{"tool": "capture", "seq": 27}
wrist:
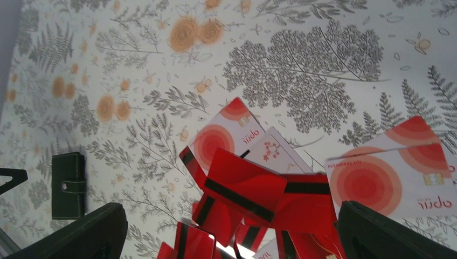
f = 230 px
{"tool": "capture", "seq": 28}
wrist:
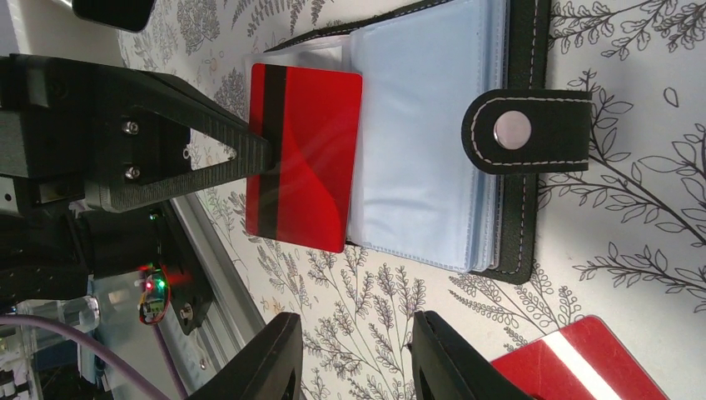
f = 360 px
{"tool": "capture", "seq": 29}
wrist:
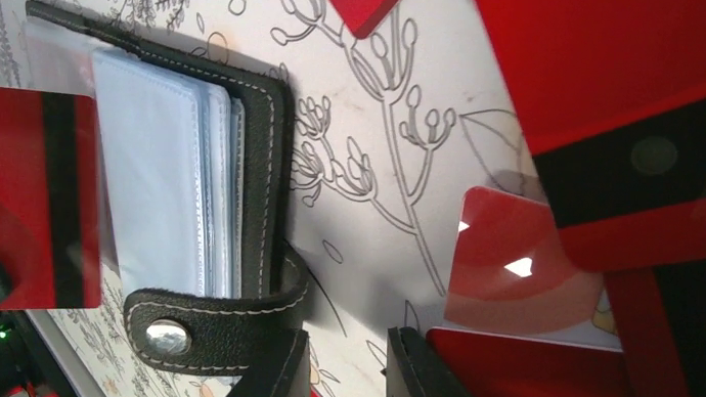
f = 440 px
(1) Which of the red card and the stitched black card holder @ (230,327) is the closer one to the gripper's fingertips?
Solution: The stitched black card holder
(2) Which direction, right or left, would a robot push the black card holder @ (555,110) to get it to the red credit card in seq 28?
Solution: Left
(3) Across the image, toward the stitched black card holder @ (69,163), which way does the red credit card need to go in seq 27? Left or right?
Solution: Left
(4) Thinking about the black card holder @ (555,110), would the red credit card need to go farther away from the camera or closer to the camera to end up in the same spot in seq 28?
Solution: Closer
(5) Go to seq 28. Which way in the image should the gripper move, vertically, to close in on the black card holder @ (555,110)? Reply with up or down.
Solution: Up
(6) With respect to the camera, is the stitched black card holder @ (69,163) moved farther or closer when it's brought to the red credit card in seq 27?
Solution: Closer
